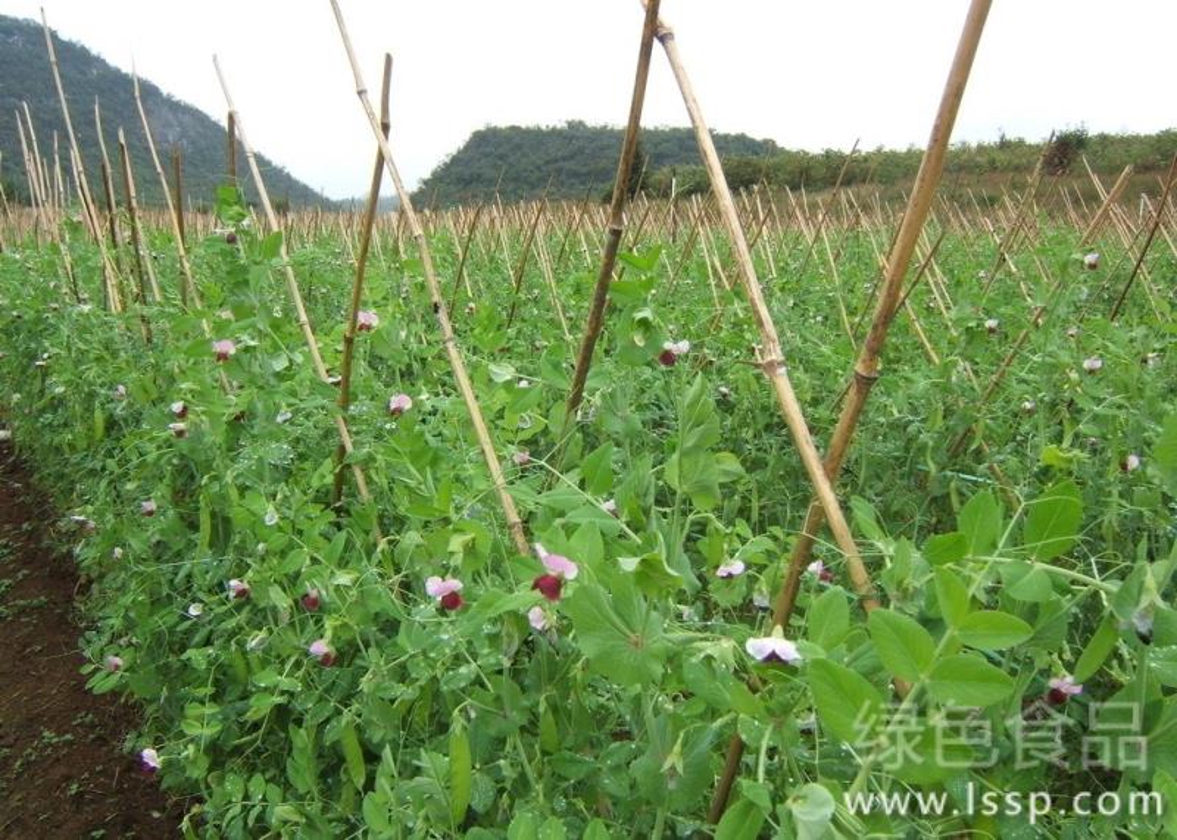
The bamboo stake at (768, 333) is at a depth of 1.87 metres.
